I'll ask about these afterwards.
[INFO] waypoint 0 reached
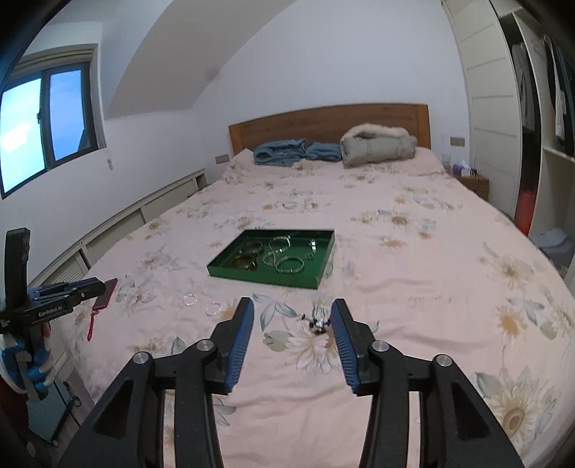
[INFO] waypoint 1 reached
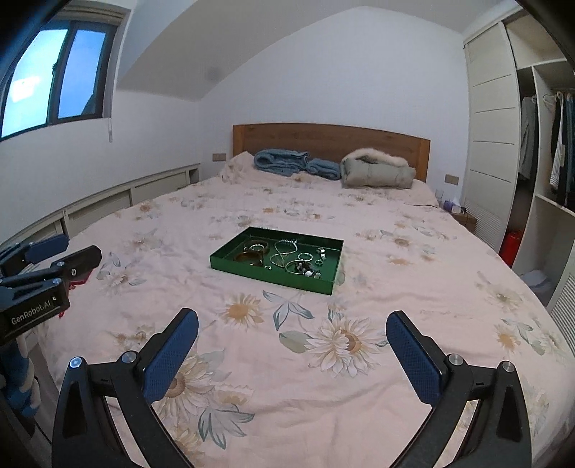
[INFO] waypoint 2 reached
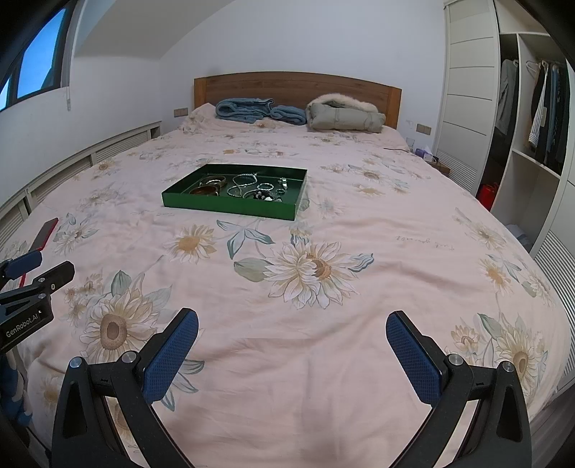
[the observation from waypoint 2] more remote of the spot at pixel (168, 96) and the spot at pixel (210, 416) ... The spot at pixel (168, 96)
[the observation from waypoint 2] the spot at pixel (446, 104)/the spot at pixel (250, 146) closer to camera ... The spot at pixel (250, 146)
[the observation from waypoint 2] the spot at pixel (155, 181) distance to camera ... 0.561 meters
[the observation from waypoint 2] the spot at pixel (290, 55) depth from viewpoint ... 1.379 meters
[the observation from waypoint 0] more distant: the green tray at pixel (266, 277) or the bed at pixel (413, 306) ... The green tray
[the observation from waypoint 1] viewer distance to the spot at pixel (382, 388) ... 0.250 meters
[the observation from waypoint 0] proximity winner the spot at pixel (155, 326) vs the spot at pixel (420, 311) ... The spot at pixel (420, 311)
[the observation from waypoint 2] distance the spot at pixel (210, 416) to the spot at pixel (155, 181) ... 0.640 meters
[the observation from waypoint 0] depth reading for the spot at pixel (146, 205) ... 1.563 meters
